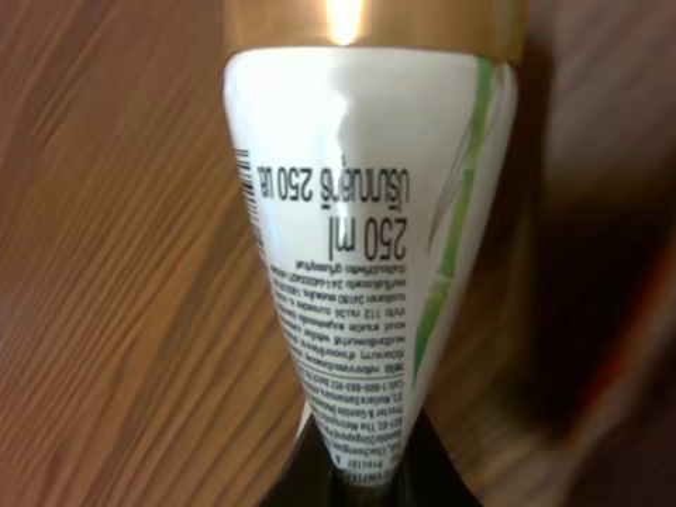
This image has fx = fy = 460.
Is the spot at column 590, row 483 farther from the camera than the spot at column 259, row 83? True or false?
True.

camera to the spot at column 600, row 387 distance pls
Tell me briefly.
Depth: 125 millimeters.

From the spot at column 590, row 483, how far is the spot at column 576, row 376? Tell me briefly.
approx 33 millimeters

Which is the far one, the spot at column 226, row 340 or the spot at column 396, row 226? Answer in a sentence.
The spot at column 226, row 340 is more distant.

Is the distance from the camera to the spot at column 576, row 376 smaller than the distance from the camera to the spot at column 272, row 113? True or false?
False.

